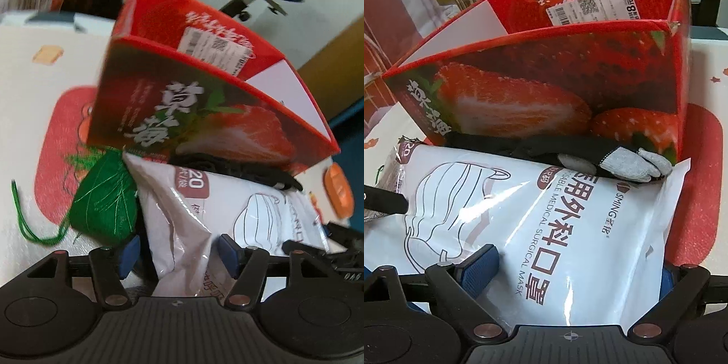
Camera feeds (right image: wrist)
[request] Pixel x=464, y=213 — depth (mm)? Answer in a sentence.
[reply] From where the picture was taken, pixel x=464, y=213 is about 160 mm away.
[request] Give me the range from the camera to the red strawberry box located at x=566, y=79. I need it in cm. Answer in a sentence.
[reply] The depth of the red strawberry box located at x=566, y=79 is 16.3 cm.
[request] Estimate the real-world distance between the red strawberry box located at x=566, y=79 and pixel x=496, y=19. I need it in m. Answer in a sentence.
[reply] Going straight from the red strawberry box located at x=566, y=79 to pixel x=496, y=19 covers 0.318 m.
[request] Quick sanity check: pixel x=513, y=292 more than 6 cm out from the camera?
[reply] yep
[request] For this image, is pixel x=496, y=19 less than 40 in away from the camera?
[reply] yep
